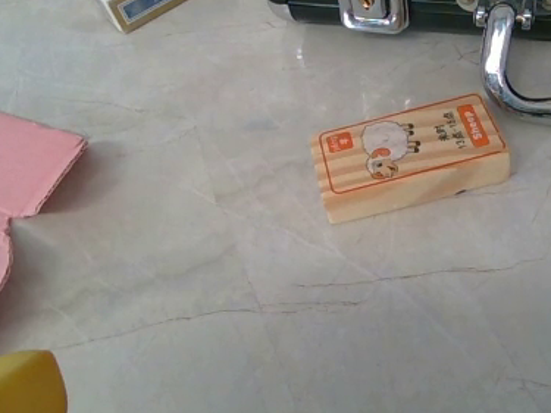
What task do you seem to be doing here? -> It isn't clear from this one photo, though you may be about to pick up one of the items on the surface.
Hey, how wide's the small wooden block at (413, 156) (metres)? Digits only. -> 0.031
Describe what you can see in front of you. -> A wooden block printed with a sheep and orange markings lies on a pale grey, marble-like surface with thin cracks or veins. A dark object with shiny metal fittings, including a curved handle, is at the top right, and part of a small box is at the top left. A piece of pink card-like material sticks in from the left, and something yellow shows in the bottom left corner.
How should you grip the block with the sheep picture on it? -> Gently, across its narrower sides.
